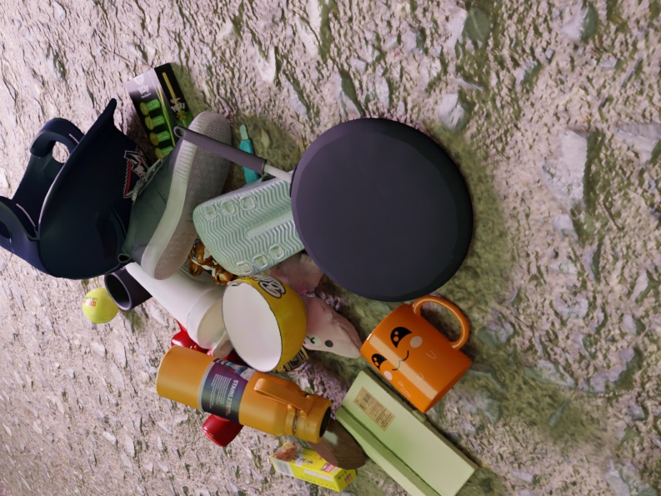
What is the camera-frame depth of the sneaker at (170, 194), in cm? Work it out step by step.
Edge pixels: (222, 116), (142, 269)
True size parallel to the image plane ≈ 21.8 cm
Size in the image = √((222 − 142)² + (269 − 116)²) = 173 px
Focal length ≈ 760 px
Distance = focal length × true size ÷ size in the image = 760 × 21.8 ÷ 173 = 95.8 cm
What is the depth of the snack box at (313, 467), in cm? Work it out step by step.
Edge pixels: (273, 454), (353, 480)
True size parallel to the image plane ≈ 12.7 cm
Size in the image = √((353 − 273)² + (480 − 454)²) = 84 px
Distance = focal length × true size ÷ size in the image = 760 × 12.7 ÷ 84 = 114.9 cm
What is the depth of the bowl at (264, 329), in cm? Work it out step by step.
Edge pixels: (264, 276), (264, 371)
True size parallel to the image plane ≈ 11.6 cm
Size in the image = 371 − 276 = 95 px
Distance = focal length × true size ÷ size in the image = 760 × 11.6 ÷ 95 = 92.8 cm
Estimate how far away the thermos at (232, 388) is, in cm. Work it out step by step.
Edge pixels: (159, 369), (329, 423)
True size parallel to the image plane ≈ 23.7 cm
Size in the image = √((329 − 159)² + (423 − 369)²) = 178 px
Distance = focal length × true size ÷ size in the image = 760 × 23.7 ÷ 178 = 101.2 cm
